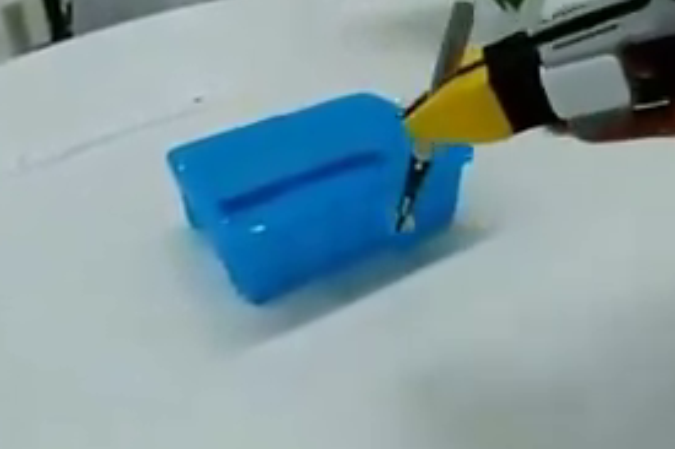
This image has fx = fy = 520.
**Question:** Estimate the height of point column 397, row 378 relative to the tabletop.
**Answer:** 0.0 cm

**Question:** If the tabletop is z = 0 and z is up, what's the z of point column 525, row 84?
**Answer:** 14.1 cm

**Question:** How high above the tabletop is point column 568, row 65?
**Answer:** 15.3 cm

